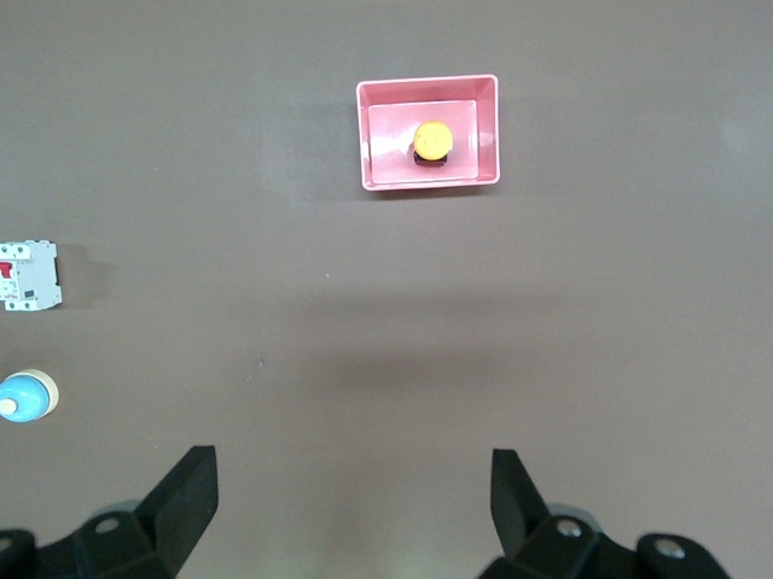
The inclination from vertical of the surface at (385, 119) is 89°.
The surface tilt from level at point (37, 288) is 88°.
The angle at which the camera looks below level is 80°.
